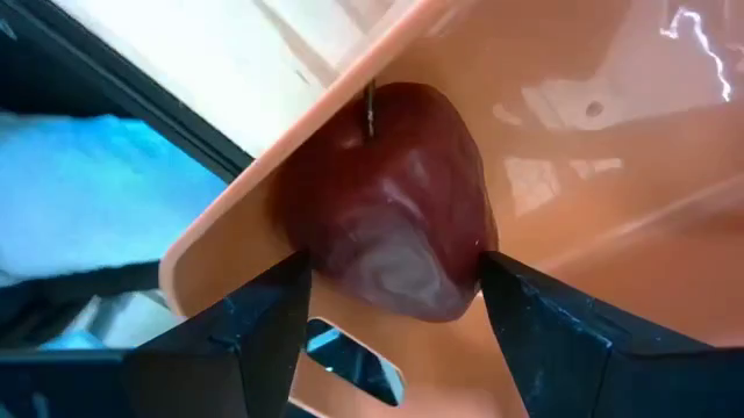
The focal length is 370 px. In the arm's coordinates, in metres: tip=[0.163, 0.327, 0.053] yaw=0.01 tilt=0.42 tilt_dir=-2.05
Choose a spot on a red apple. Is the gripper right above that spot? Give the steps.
Red apple: pixel (390, 221)
Spot straight below the gripper: (408, 274)
Error right in the picture ~ -0.006 m
Error up in the picture ~ 0.022 m
Picture right, in the arm's axes = (cos(yaw), sin(yaw)) = (cos(0.01), sin(0.01)) = (1.000, 0.010)
Picture up, in the arm's axes = (-sin(yaw), cos(yaw)) = (-0.010, 1.000)
Move = error right * picture right + error up * picture up = -0.006 * (1.000, 0.010) + 0.022 * (-0.010, 1.000) = (-0.006, 0.022) m
New position = tip + move = (0.163, 0.327) + (-0.006, 0.022) = (0.157, 0.349) m
Distance to move = sqrt((-0.006)**2 + 0.022**2) = 0.023 m
Lined up (within 0.02 m)? 0.023 >= 0.02, so no
